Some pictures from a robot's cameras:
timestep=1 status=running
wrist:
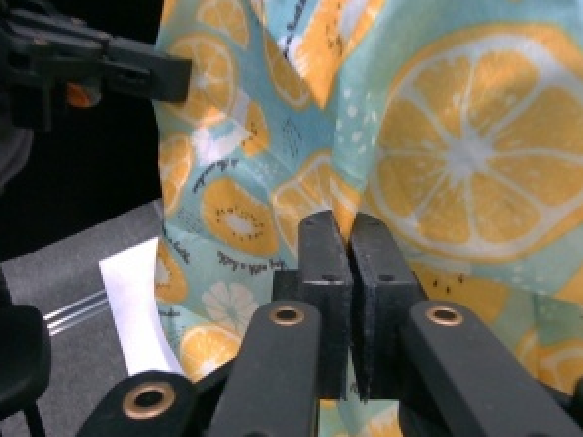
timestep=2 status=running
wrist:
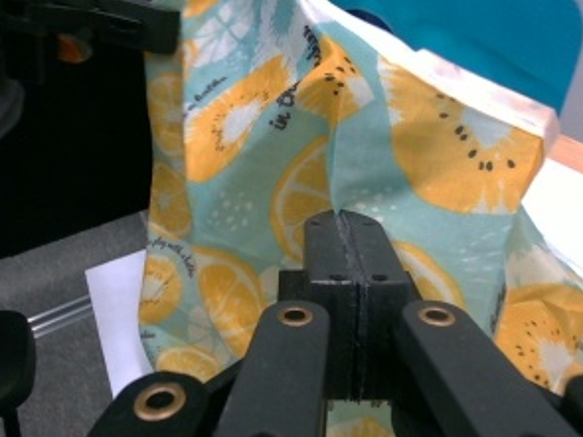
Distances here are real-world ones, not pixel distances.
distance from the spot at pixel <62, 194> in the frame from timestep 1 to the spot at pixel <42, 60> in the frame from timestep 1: 1171 millimetres
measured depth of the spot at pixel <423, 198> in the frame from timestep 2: 121 millimetres
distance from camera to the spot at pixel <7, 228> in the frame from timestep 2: 1227 millimetres
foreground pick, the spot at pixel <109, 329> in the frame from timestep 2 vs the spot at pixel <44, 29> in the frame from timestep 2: The spot at pixel <44, 29> in the frame from timestep 2
